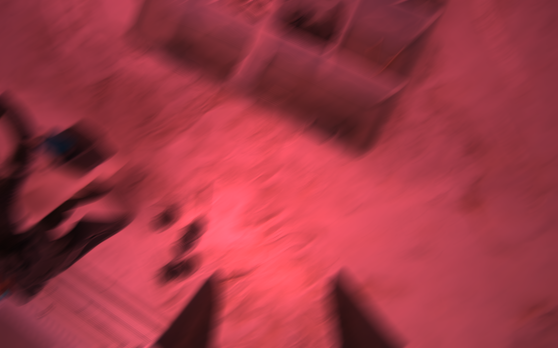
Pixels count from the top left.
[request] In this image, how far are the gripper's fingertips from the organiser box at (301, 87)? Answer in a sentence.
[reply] The fingertips are 21.6 cm from the organiser box at (301, 87).
